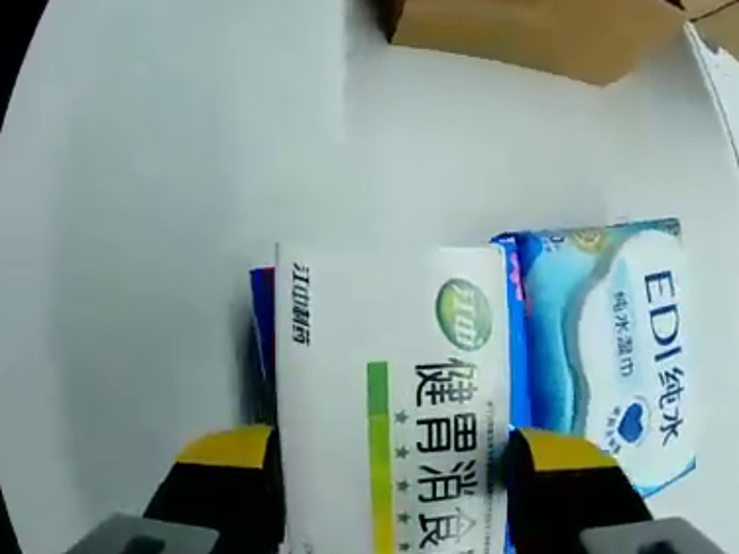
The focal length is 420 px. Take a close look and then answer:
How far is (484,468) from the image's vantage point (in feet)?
0.337

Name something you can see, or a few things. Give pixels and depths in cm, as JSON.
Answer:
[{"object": "worktop", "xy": [193, 120], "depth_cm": 19.2}, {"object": "wipes pack", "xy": [606, 366], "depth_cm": 13.5}, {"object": "white medicine box", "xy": [390, 425], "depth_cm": 10.4}]

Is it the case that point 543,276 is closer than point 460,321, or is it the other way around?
point 460,321

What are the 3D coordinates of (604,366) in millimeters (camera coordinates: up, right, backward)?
(-35, 87, -135)

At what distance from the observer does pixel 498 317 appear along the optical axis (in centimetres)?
11.1

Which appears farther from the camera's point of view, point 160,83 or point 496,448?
point 160,83

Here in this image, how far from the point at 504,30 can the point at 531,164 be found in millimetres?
78

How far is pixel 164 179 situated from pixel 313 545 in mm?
175

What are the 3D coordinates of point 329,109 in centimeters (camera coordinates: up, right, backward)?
(8.7, -2.1, -20.2)

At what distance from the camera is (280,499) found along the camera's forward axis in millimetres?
92

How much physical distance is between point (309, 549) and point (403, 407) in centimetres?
4.9

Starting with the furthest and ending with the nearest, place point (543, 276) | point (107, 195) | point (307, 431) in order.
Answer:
point (107, 195) > point (543, 276) > point (307, 431)

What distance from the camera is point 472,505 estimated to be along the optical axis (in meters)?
0.101

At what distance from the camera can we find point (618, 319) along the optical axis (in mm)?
137

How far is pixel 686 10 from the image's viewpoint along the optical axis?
0.471ft

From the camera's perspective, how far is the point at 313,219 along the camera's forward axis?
194mm

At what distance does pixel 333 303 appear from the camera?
4.18 inches

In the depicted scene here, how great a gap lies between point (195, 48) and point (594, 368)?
25.4cm
